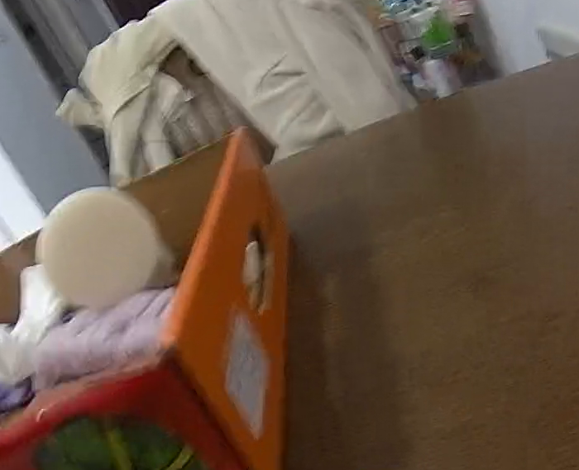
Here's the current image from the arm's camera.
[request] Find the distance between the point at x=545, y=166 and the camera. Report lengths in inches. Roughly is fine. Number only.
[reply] 12
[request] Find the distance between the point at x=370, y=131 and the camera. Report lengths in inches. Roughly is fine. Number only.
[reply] 19
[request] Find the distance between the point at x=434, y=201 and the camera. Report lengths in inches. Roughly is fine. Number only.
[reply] 13
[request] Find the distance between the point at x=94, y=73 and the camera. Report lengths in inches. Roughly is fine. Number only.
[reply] 41
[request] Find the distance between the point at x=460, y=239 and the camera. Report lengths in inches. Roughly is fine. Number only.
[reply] 11
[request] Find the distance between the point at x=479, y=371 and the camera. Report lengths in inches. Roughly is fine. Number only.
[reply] 8
